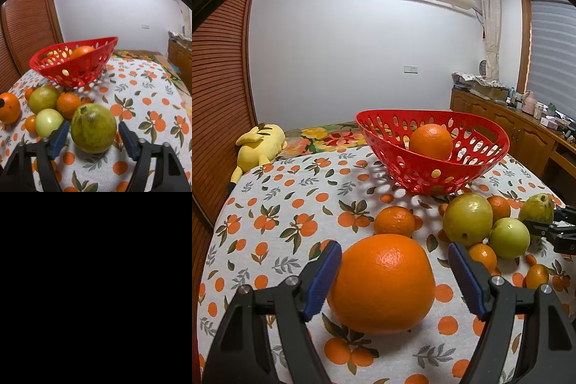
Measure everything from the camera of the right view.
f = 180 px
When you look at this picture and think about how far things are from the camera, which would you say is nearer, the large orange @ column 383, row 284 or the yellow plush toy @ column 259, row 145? The large orange is the nearer one.
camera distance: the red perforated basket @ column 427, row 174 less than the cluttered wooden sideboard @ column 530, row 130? yes
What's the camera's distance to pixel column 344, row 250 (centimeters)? Close to 20.1 cm.
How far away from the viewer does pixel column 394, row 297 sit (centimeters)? It's about 9.2 cm away.
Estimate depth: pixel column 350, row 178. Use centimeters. 31.1 cm, roughly.
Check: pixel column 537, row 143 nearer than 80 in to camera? yes
